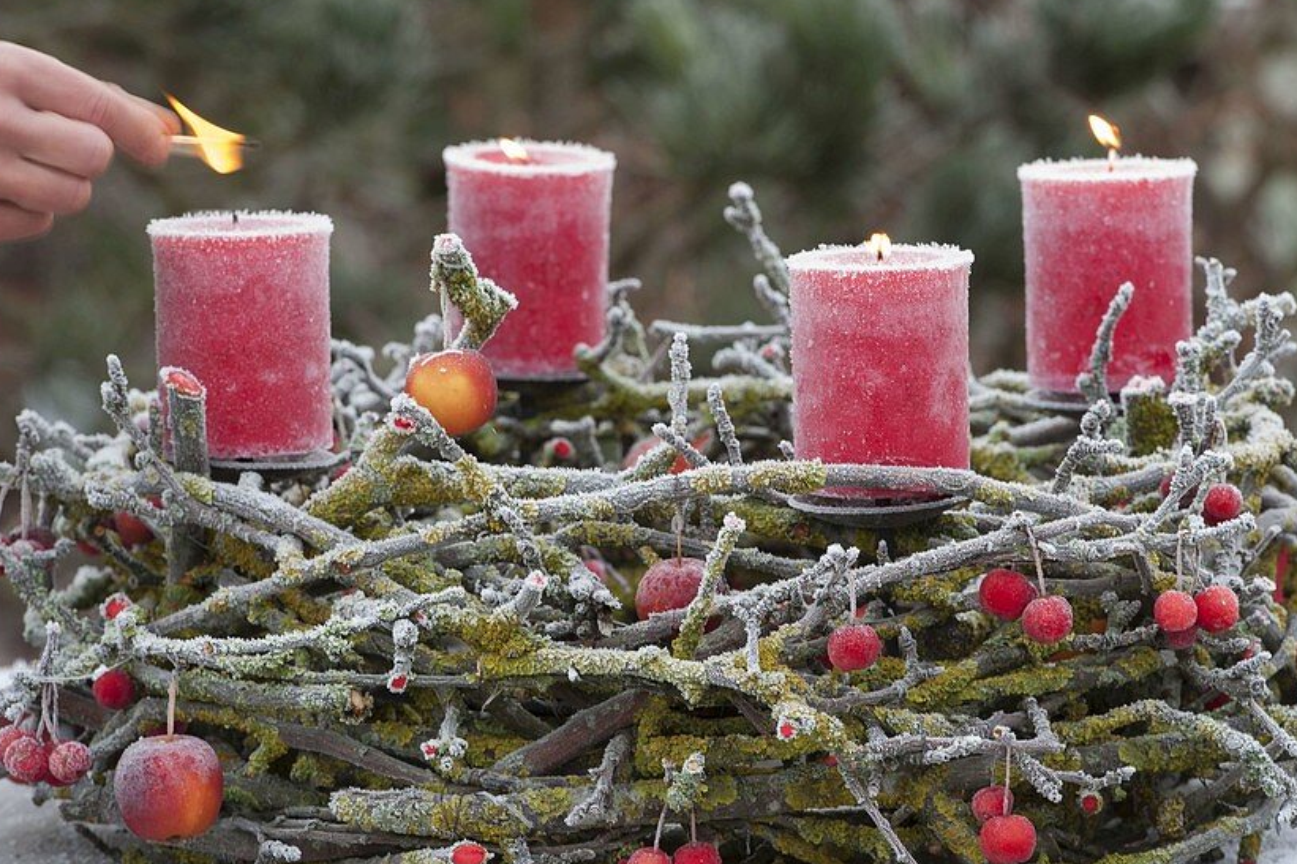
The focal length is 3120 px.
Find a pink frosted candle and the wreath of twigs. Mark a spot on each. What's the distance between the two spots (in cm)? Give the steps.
Pink frosted candle: pixel (251, 326), depth ≈ 125.4 cm
Wreath of twigs: pixel (732, 697), depth ≈ 118.6 cm
Gap across the image ≈ 24.1 cm
Depth gap = 125.4 − 118.6 = 6.8 cm
Total distance = √(gap across the image² + depth gap²) = √(24.1² + 6.8²) = 25.0 cm
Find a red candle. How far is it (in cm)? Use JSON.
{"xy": [882, 354], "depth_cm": 120.6}
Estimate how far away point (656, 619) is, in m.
1.202
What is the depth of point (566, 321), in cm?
139.7
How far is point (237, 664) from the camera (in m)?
1.187
